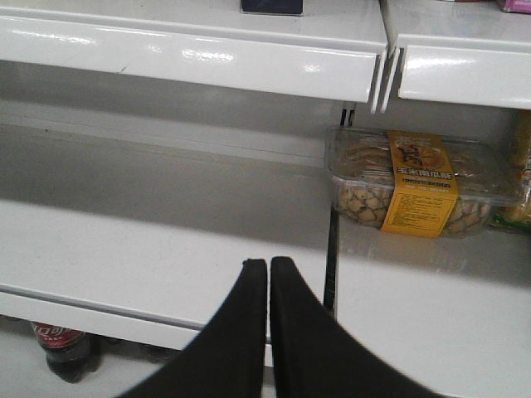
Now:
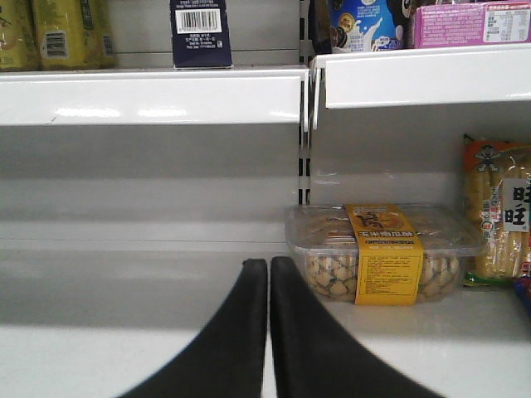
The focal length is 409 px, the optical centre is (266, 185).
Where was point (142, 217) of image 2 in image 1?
[186, 118]
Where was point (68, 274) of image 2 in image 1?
[118, 165]
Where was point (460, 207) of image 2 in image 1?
[505, 148]
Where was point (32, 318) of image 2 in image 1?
[90, 206]
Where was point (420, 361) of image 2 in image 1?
[431, 292]
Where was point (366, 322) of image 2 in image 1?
[388, 250]
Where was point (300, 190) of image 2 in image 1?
[345, 110]
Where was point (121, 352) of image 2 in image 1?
[169, 248]
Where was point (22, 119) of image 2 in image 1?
[94, 64]
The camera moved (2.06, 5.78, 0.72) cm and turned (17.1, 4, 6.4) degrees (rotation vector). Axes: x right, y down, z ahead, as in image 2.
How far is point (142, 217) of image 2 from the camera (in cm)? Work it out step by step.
In image 1: (186, 118)
Lens distortion: small
Corrected for the turn = (186, 118) rotated by (-17.1, -4, -6.4) degrees = (156, 252)
Parallax in y = 252 − 217 = 35 px
Pixels from centre = 252 − 185 = 67 px
Depth = (focal length × move down − pixels from centre × move ahead) / parallax = (409 × 5.78 − 67 × 0.72) / 35 = (2364.02 − 48.24) / 35 = 2315.78 / 35 = 66.2 cm
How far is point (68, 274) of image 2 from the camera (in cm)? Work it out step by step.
In image 1: (118, 165)
Lens distortion: small
Corrected for the turn = (118, 165) rotated by (-17.1, -4, -6.4) degrees = (84, 310)
Parallax in y = 310 − 274 = 36 px
Pixels from centre = 310 − 185 = 125 px
Depth = (focal length × move down − pixels from centre × move ahead) / parallax = (409 × 5.78 − 125 × 0.72) / 36 = (2364.02 − 90) / 36 = 2274.02 / 36 = 63.2 cm
